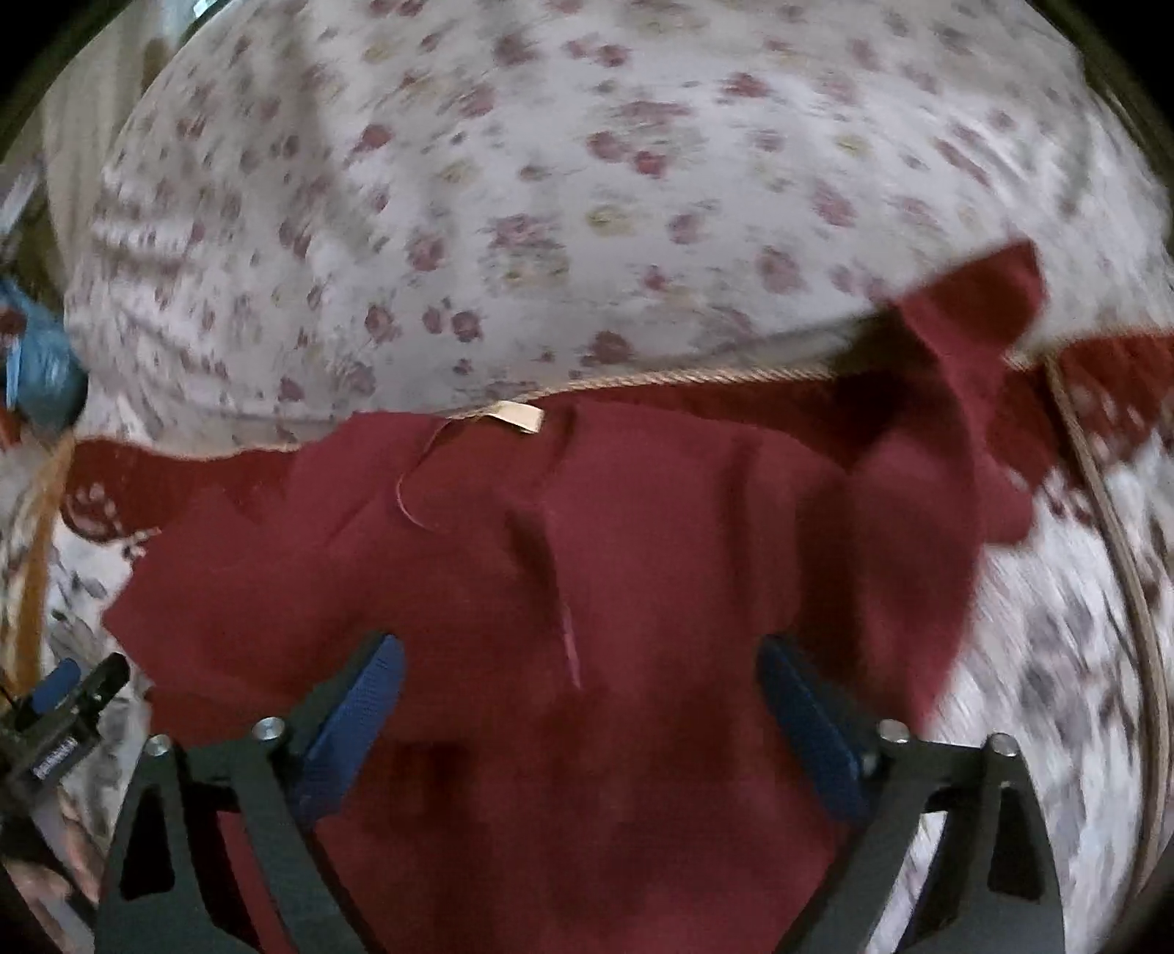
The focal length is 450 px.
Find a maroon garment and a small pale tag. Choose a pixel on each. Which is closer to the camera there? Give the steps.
Maroon garment: at (580, 776), depth ≈ 12.6 cm
Small pale tag: at (523, 415), depth ≈ 26.3 cm
Compare the depths: 12.6 < 26.3
Closer to the camera: maroon garment
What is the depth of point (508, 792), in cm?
12.5
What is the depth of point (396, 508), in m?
0.223
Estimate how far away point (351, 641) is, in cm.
17.6
